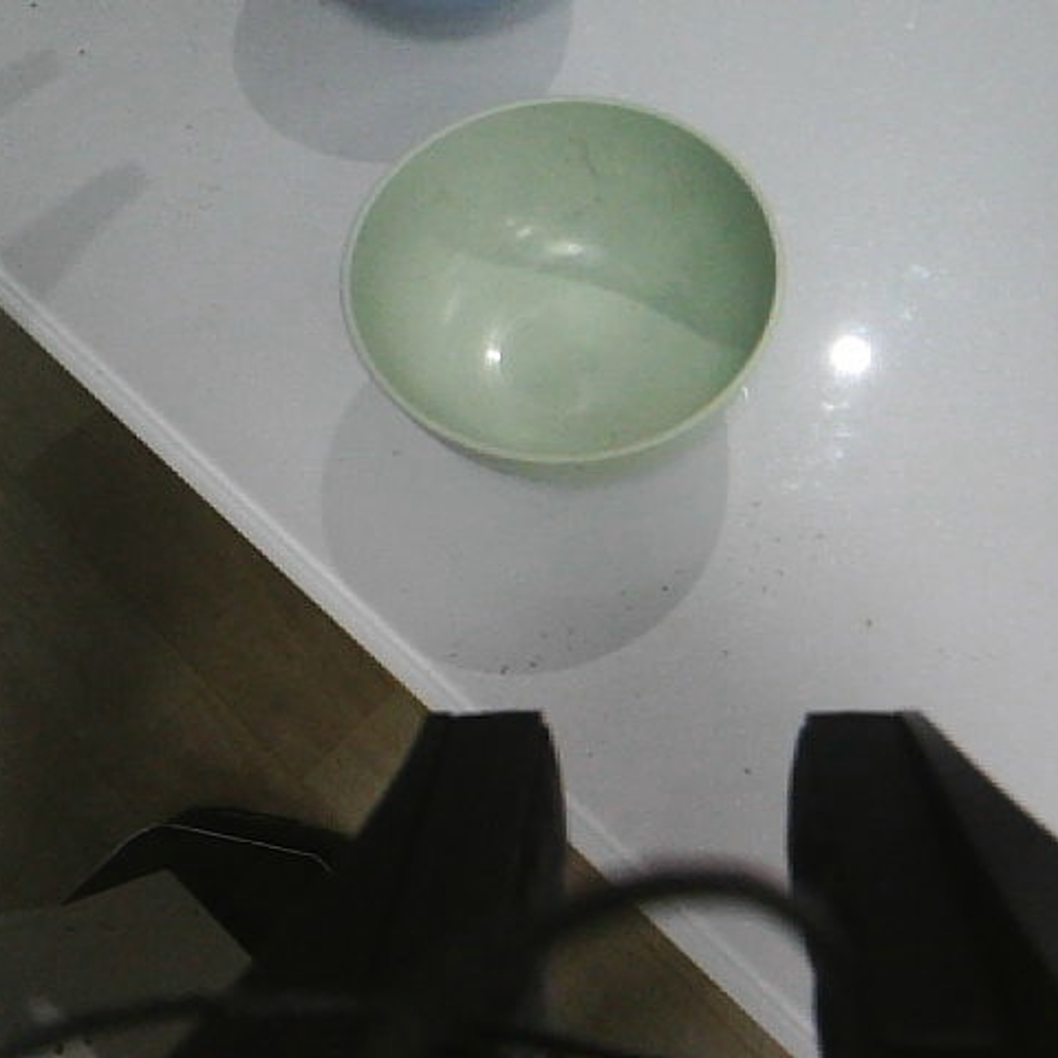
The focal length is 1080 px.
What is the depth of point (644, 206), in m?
0.372
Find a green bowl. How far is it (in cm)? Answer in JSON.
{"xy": [560, 263], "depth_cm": 38.9}
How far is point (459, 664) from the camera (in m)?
0.343
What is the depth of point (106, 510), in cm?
119.3
